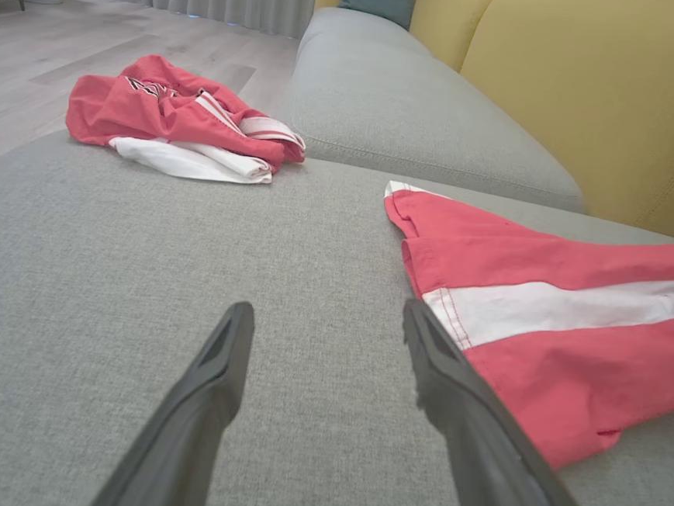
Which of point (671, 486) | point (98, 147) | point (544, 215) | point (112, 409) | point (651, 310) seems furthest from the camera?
point (544, 215)

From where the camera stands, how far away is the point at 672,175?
1.951ft

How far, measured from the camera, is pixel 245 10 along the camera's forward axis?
3.280 metres

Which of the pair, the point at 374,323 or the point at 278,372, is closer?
the point at 278,372

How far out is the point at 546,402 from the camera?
0.192 metres

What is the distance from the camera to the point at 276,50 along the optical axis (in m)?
2.815

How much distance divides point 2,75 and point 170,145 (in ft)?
5.433

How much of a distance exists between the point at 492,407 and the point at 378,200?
0.304 metres

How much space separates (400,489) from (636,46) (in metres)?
0.885

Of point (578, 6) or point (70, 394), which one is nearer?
point (70, 394)

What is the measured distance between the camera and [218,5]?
10.649 ft

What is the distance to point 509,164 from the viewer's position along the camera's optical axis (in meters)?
0.653

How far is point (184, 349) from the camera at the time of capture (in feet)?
0.616

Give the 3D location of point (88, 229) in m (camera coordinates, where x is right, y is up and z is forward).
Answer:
(-0.167, 0.016, 0.248)

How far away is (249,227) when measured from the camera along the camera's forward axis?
280 mm

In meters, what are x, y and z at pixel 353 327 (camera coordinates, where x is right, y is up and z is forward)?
(0.010, -0.044, 0.221)

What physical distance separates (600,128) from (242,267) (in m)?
0.783

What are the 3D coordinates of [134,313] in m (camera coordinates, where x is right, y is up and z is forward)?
(-0.110, -0.033, 0.199)

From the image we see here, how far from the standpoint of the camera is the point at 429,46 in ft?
6.339

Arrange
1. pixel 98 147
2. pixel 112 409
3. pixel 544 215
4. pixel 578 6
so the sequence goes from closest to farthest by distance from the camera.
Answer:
pixel 112 409, pixel 98 147, pixel 544 215, pixel 578 6

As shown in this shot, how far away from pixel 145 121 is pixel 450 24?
1.763 metres

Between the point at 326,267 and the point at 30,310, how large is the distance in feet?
0.558

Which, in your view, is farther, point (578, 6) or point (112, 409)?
point (578, 6)
